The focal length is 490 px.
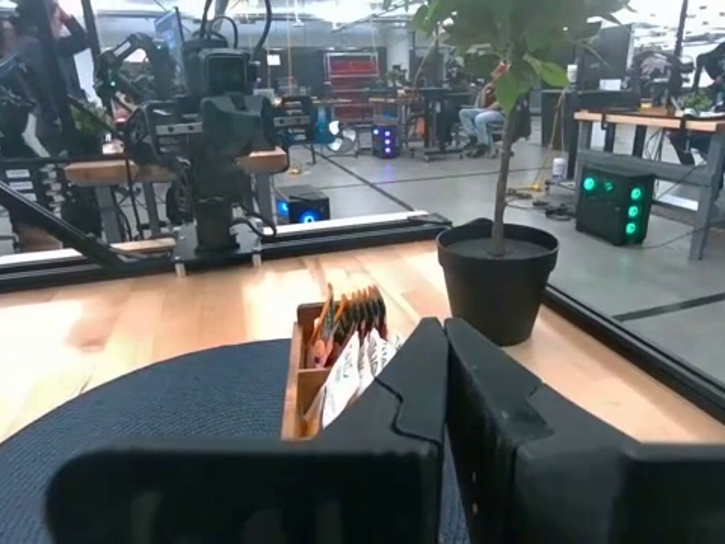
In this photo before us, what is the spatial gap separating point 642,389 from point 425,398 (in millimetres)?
403

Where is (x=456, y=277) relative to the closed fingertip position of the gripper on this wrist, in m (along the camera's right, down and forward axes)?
(0.073, -0.013, 0.362)

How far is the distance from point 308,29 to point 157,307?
4617 millimetres

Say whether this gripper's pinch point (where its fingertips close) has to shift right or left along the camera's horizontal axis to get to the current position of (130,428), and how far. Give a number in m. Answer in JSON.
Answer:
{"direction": "left", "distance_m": 0.197}

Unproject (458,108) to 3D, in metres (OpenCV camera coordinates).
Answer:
(1.015, -1.727, 5.093)

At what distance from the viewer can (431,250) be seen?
75.9cm

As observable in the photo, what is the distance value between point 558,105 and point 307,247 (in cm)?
428.3

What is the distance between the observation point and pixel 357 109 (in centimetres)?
490.2

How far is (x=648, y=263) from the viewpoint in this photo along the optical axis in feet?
9.644

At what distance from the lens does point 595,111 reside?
342.0 cm

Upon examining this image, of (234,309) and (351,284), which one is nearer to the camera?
(234,309)

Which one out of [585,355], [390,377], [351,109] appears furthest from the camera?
[351,109]

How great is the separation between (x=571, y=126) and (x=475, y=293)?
4.148 m

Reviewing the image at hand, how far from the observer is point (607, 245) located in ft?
10.747

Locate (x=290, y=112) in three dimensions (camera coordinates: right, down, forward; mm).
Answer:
(-86, -192, 598)

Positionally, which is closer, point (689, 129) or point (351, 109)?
point (689, 129)

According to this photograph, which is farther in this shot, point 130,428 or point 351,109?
point 351,109

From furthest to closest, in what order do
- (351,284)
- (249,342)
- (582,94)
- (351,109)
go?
(351,109), (582,94), (351,284), (249,342)

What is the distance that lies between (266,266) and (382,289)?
19.6 cm

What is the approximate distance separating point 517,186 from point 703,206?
1.921 meters

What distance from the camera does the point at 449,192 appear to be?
13.079 ft

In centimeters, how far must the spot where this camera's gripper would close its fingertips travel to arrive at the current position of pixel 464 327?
1.0

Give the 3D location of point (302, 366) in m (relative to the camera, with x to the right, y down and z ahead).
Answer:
(-0.045, 0.072, 0.378)

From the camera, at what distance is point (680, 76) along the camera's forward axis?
312.9 cm

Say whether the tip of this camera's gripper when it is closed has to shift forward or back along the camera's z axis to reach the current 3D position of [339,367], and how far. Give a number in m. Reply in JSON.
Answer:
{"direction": "forward", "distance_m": 0.234}

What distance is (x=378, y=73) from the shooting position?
483.4cm

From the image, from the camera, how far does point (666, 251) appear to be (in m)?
3.118
